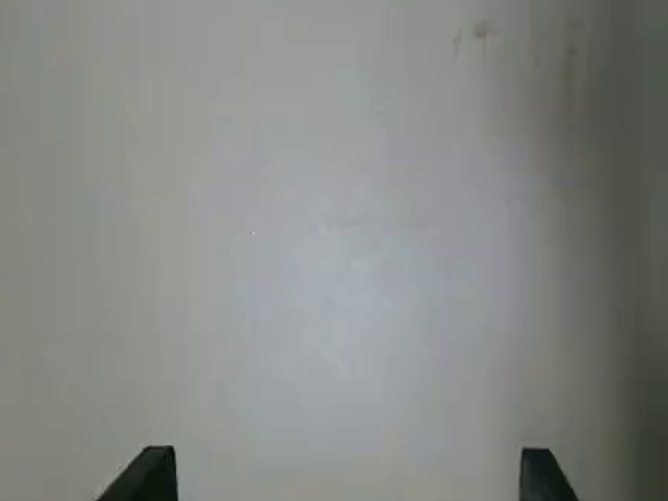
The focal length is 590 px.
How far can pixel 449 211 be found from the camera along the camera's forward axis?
0.553 meters

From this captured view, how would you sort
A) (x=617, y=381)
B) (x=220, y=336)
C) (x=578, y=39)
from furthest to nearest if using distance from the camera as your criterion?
(x=220, y=336) > (x=617, y=381) > (x=578, y=39)

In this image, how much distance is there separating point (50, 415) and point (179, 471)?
160 millimetres

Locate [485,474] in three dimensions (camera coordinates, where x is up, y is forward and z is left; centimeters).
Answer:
(-23.5, 59.2, -15.8)

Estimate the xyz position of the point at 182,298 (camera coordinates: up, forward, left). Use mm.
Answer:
(-50, 619, 156)

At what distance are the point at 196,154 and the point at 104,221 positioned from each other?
12.3 centimetres

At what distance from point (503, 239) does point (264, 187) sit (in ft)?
0.780

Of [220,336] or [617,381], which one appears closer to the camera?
[617,381]

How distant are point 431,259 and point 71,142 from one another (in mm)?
378

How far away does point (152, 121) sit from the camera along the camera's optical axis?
589 mm

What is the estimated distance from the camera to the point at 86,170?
611 millimetres

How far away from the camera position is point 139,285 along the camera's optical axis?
24.62 inches

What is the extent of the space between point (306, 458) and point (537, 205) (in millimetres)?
358

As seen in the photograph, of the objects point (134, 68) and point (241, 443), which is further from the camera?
point (241, 443)

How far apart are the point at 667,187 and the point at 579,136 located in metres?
0.094

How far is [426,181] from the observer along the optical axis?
0.552 meters

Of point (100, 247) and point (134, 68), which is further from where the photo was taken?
point (100, 247)

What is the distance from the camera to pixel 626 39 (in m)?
0.498

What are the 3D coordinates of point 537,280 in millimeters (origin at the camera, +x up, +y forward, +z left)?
(-29, 549, -197)

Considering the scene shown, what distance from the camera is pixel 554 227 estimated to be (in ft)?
1.764

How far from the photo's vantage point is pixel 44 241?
63.5 cm

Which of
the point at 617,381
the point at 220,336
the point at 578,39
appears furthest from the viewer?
the point at 220,336

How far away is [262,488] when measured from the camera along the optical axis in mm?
643
